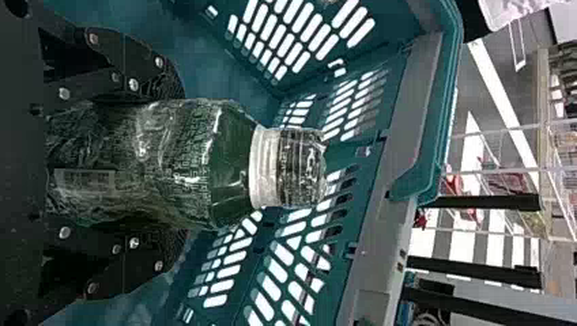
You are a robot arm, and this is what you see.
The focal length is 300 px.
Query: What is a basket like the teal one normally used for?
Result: It is normally used for holding and carrying items, such as shopping.
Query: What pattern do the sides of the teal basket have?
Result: Rows of slanted slots
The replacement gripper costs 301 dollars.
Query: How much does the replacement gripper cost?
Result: 301 dollars
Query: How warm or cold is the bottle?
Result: I can't tell the bottle's temperature from a photo.
Query: I'm trying to figure out if point (479, 14) or point (245, 307) is closer to the camera. Which? Answer in a sentence.
Result: Point (245, 307) is nearer.
Query: What's the range from the camera to point (476, 95)? Answer in a sentence.
Result: It's about 339.7cm away.
